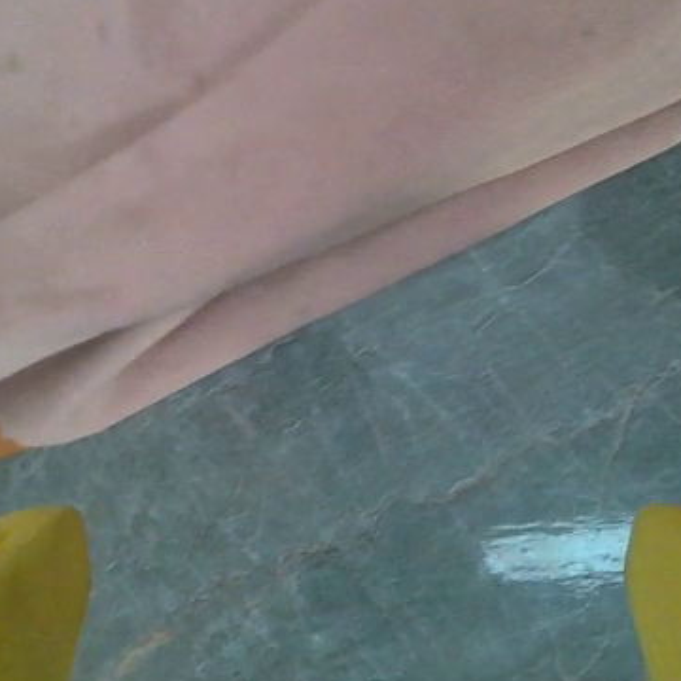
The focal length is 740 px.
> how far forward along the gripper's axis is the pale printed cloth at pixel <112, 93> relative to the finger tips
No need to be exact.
That'd be 15 cm.
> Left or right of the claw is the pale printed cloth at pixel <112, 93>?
It's left for the pale printed cloth at pixel <112, 93>.
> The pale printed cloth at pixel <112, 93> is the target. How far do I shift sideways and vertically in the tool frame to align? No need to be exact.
The alignment correction needed for the pale printed cloth at pixel <112, 93> in gripper coordinates is 7 cm to the left and 2 cm up.
